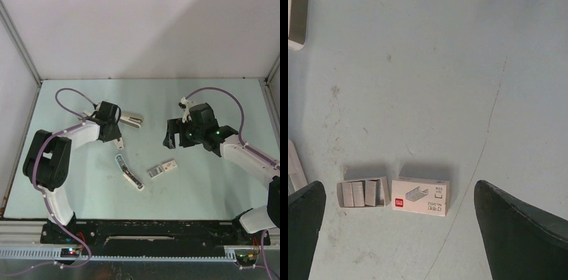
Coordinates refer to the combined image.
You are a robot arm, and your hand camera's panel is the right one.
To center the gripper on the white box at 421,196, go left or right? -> Right
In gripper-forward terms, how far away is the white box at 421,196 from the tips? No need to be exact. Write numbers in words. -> Two inches
